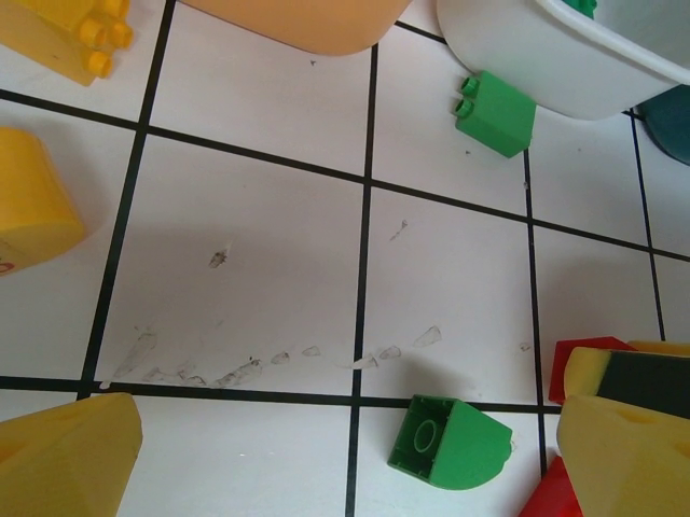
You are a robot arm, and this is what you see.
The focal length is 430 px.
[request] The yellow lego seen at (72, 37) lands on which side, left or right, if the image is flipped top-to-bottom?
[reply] left
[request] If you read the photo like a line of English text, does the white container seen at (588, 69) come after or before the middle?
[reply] after
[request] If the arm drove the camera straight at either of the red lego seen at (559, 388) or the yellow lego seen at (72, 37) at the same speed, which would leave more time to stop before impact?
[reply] the red lego
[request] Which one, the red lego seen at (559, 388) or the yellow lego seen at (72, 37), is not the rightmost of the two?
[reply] the yellow lego
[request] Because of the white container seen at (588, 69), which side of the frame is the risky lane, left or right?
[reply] right
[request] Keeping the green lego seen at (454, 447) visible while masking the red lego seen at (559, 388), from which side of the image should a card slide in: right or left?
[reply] right
